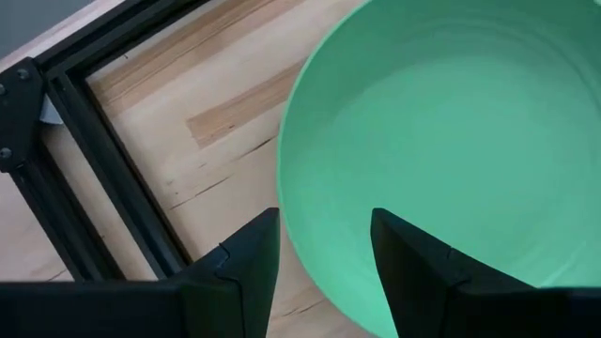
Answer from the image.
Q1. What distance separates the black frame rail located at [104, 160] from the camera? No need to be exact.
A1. 0.23 meters

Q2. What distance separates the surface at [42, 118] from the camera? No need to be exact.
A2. 0.22 meters

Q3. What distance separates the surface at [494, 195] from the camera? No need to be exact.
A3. 0.23 meters

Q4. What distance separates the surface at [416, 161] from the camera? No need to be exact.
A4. 0.23 meters

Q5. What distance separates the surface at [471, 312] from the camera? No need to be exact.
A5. 0.05 meters

